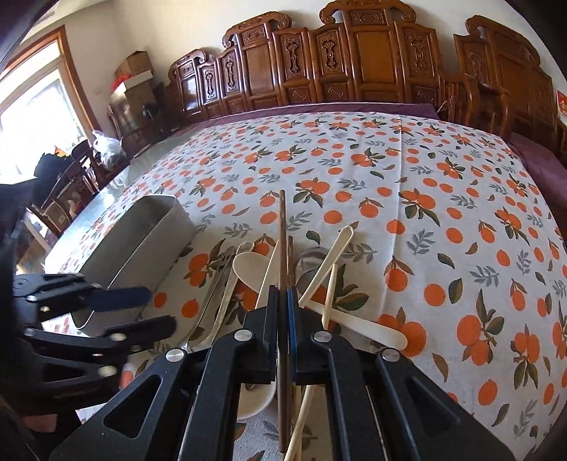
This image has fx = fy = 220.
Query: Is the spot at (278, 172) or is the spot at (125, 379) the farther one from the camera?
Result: spot at (278, 172)
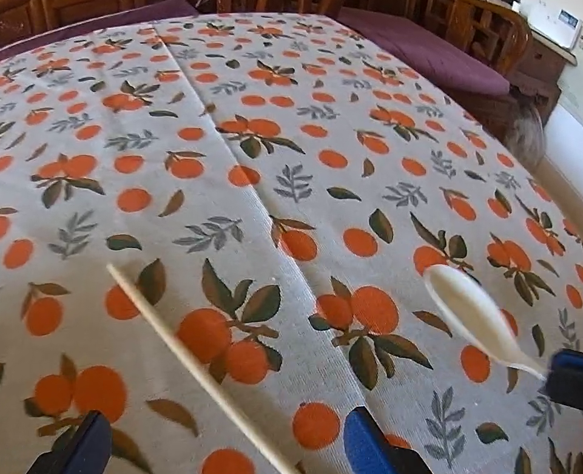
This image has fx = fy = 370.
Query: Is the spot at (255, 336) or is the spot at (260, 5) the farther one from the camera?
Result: spot at (260, 5)
